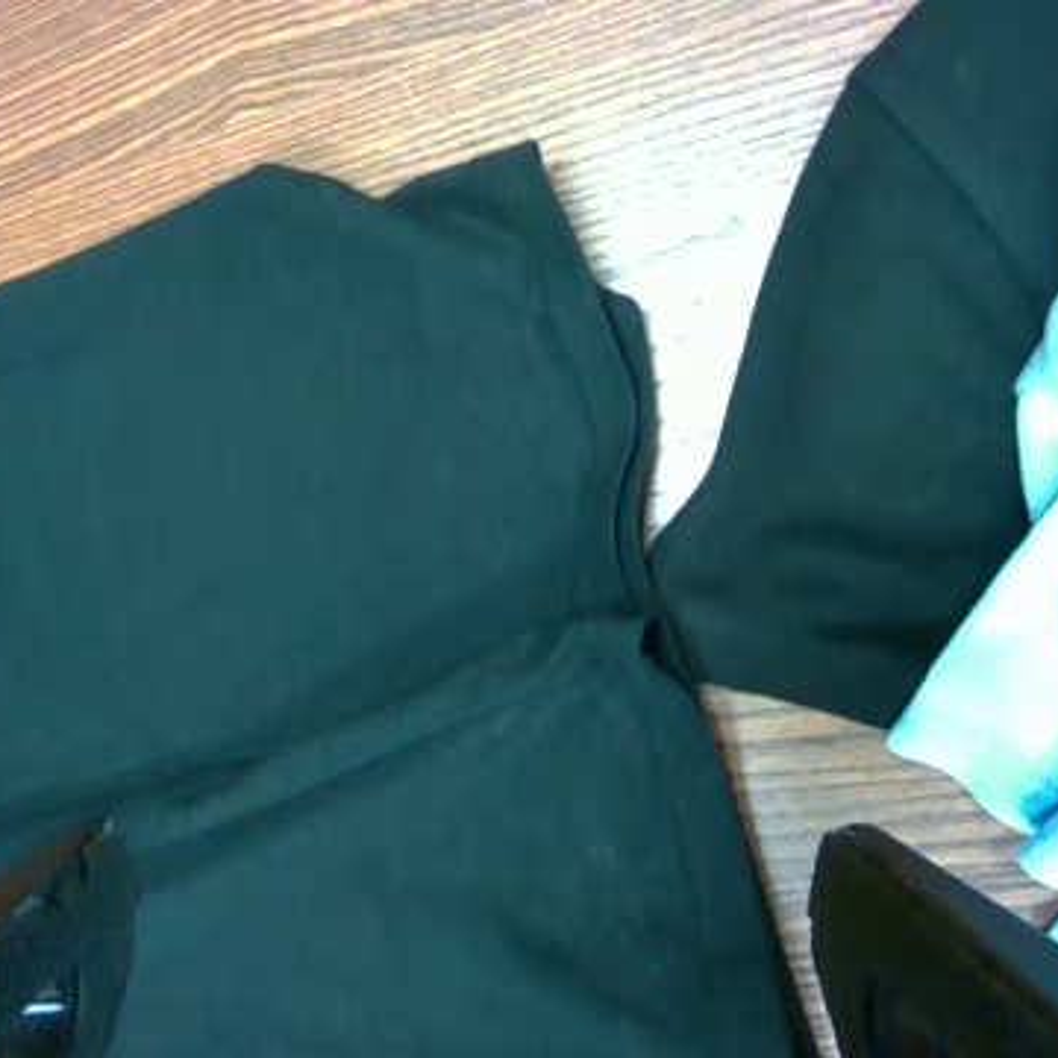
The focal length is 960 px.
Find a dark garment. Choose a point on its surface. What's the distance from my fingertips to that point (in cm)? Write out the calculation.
Where the fingertips would meet: at (468, 875), depth ≈ 9.5 cm
Dark garment: at (847, 530), depth ≈ 26.1 cm
Forward = object depth - fingertip depth = 26.1 - 9.5 = 16.6 cm
Right of the fingertips ≈ 10.4 cm
Down from the fingertips ≈ -3.3 cm
Distance = √(forward² + right² + down²) = √(16.6² + 10.4² + (-3.3)²) = 19.9 cm
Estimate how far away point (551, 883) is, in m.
0.289
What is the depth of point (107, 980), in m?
0.089
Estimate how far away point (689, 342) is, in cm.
27.8
